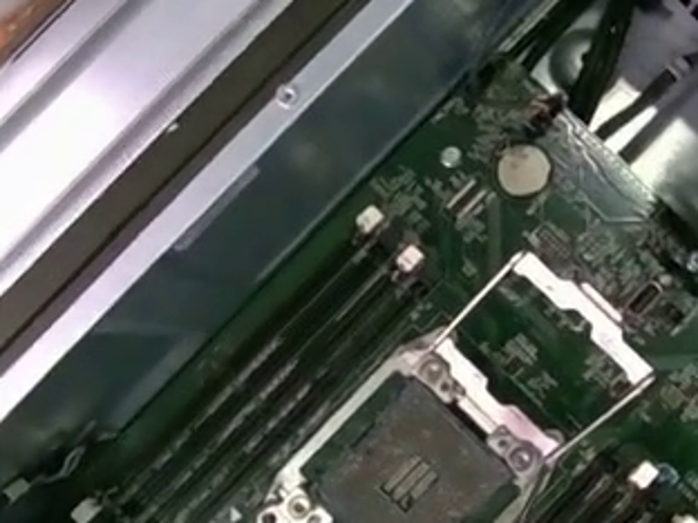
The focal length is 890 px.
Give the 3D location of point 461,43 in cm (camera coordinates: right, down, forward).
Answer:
(3.8, -7.3, 30.2)

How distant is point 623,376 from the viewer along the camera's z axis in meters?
0.325

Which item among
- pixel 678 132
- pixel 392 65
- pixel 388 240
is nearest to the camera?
pixel 392 65

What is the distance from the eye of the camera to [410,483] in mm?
325

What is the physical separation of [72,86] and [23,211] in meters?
0.055

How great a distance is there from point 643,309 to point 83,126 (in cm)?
23.5

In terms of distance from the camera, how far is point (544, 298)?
0.331 meters

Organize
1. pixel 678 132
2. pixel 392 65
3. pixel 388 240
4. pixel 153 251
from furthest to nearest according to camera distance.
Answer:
pixel 678 132 > pixel 388 240 > pixel 392 65 > pixel 153 251

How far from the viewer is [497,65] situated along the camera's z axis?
1.128 feet

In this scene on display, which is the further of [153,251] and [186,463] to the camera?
[186,463]

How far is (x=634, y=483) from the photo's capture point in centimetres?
30.6

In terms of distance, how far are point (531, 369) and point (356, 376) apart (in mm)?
66

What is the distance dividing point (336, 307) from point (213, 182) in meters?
0.148

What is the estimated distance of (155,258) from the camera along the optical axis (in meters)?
0.193

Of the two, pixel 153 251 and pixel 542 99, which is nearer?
pixel 153 251

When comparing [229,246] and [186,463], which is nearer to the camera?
[229,246]

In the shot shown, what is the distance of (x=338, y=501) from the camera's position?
0.327 meters

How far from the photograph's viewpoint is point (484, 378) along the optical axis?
319 mm

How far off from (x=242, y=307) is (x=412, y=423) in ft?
0.258

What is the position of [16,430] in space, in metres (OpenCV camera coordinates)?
(-0.091, 0.047, 0.250)

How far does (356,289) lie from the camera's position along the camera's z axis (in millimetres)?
335

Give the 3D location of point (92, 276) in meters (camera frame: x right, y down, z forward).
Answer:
(-0.054, 0.003, 0.192)

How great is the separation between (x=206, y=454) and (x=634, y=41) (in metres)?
0.235
